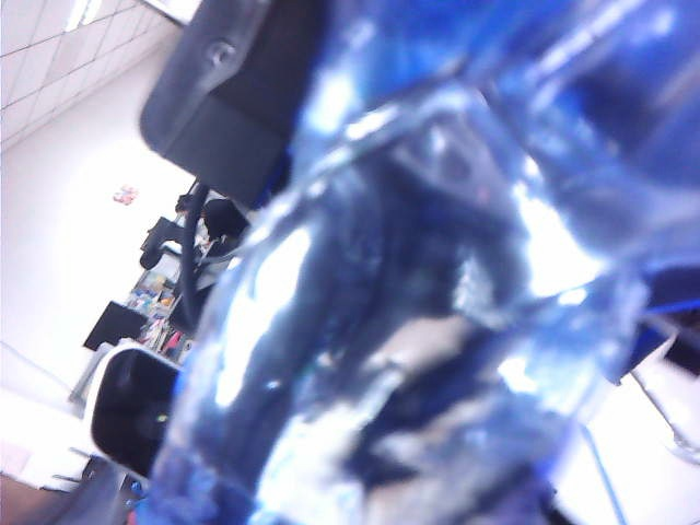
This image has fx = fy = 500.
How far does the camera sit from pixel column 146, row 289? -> 3.05 meters
